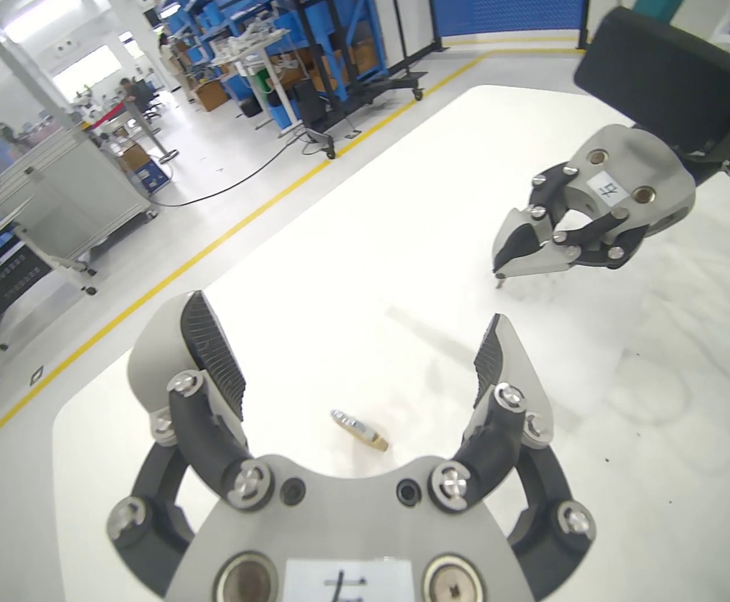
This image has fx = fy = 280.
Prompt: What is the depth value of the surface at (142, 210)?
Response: 8.2 ft.

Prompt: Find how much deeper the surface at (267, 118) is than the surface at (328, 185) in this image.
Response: 4.5 ft.

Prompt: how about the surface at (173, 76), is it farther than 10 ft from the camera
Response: Yes.

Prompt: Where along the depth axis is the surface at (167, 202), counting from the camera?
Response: 8.9 ft.

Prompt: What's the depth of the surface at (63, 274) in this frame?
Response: 6.4 ft.

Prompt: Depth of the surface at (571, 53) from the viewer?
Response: 7.0 ft.

